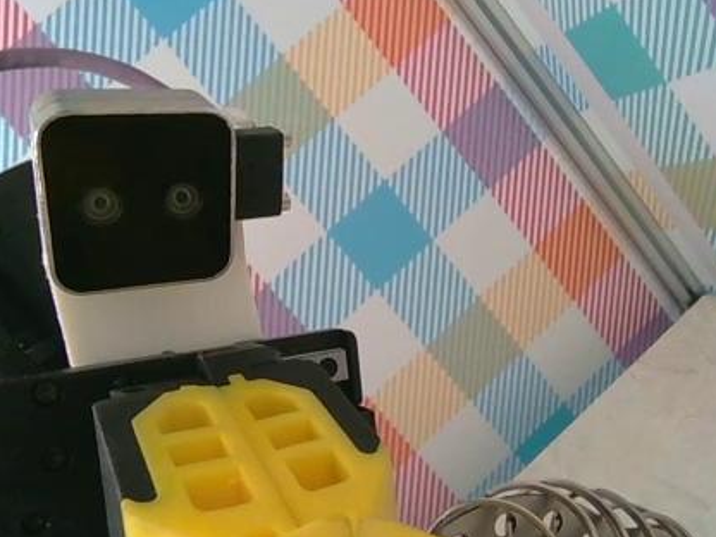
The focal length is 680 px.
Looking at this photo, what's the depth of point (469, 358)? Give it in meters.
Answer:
About 0.794 meters.
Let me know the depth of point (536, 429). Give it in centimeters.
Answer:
It's roughly 81.9 centimeters from the lens.
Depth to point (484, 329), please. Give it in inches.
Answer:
31.4 inches.
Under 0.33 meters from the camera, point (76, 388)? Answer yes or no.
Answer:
Yes
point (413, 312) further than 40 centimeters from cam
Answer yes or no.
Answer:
Yes
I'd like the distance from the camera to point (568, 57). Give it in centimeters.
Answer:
That's 72.3 centimeters.
